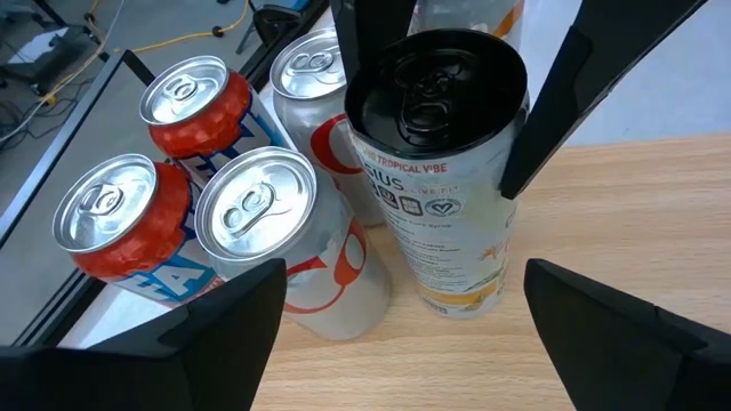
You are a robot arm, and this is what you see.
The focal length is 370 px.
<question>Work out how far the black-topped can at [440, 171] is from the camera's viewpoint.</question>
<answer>4.1 in</answer>
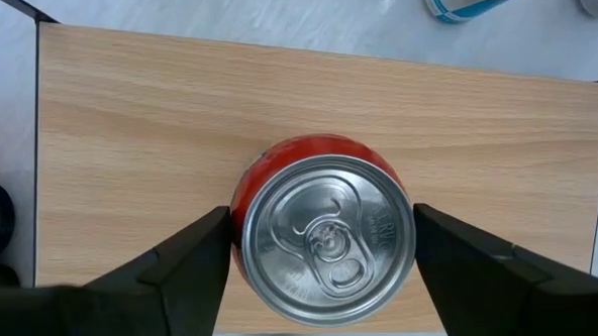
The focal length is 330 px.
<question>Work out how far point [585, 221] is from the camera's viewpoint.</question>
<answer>10.5 in</answer>
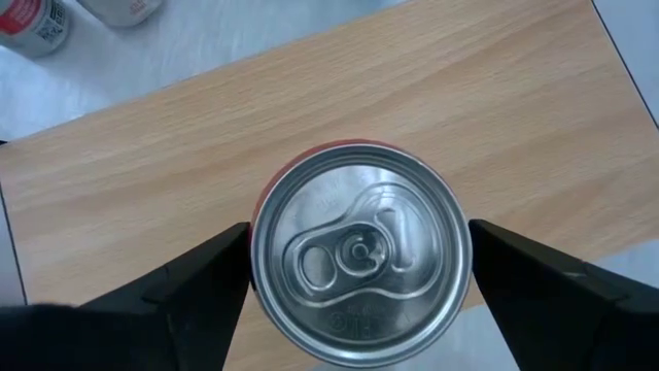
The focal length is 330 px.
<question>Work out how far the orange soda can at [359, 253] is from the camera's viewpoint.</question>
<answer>3.7 in</answer>
